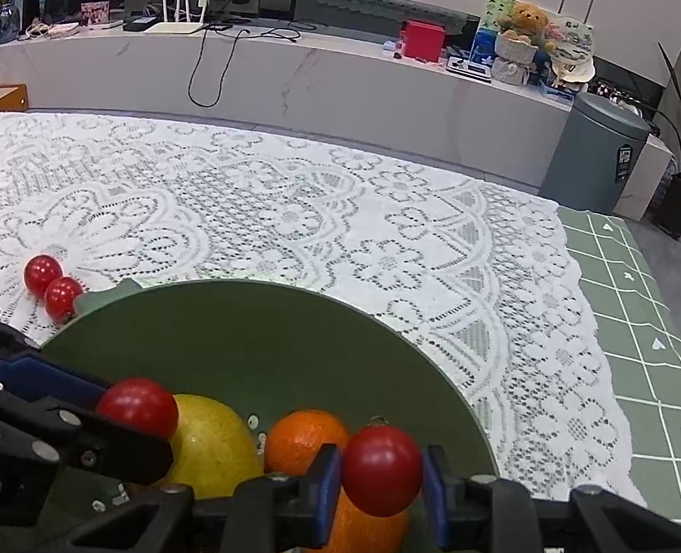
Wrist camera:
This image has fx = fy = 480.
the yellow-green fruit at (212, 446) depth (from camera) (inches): 7.0
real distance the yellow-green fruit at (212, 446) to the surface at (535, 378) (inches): 8.9
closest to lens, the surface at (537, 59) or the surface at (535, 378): surface at (535, 378)
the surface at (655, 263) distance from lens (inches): 53.4
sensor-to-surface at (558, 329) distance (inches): 13.9
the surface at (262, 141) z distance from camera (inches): 21.5
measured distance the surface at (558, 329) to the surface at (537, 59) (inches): 58.2
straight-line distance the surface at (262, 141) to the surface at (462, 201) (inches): 9.3
